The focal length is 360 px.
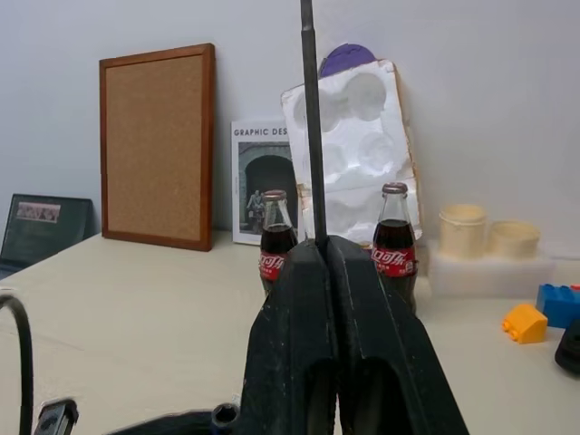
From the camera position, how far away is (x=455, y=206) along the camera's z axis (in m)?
0.527

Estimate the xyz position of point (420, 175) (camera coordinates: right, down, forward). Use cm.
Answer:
(23.6, -7.5, 61.7)

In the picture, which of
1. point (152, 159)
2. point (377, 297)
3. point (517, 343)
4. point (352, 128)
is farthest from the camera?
point (152, 159)

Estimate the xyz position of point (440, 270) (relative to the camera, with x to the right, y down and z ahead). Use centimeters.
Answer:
(22.1, 7.4, 50.2)

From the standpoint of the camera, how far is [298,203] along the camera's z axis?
674 mm

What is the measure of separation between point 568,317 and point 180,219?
0.653 metres

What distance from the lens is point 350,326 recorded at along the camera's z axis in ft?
0.210

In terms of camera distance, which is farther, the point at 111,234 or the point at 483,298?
the point at 111,234

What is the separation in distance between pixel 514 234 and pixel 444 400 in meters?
0.538

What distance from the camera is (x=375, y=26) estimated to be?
58.4cm

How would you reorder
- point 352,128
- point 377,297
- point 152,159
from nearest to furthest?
1. point 377,297
2. point 352,128
3. point 152,159

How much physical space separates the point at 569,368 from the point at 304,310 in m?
0.433

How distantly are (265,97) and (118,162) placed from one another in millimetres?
372

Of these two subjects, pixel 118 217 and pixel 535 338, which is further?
pixel 118 217

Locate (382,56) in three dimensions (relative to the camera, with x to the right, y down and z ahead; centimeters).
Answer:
(16.4, -27.4, 59.3)

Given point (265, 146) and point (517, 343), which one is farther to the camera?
point (265, 146)

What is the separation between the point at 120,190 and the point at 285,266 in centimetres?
80.9

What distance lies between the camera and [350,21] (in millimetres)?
596

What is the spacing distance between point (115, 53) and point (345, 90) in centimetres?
54.8

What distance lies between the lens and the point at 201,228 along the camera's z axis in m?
0.713

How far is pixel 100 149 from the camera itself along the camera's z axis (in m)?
0.811

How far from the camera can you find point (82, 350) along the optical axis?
454 millimetres

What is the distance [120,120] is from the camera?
0.786 m
